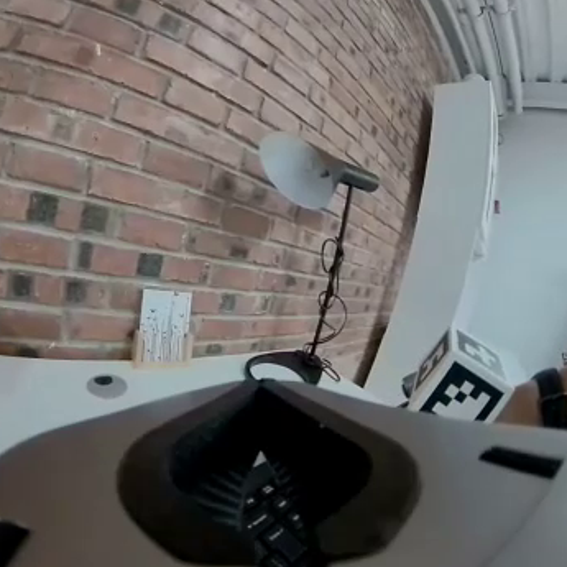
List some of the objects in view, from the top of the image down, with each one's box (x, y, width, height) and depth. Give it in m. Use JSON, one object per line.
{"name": "black desk lamp", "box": [245, 133, 135, 252], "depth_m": 0.427}
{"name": "white card", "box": [140, 289, 52, 73], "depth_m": 0.421}
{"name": "black and white marker cube", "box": [408, 327, 105, 94], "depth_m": 0.148}

